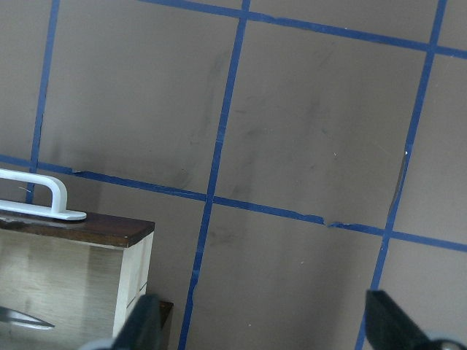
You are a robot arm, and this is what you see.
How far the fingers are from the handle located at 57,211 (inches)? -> 8.9 in
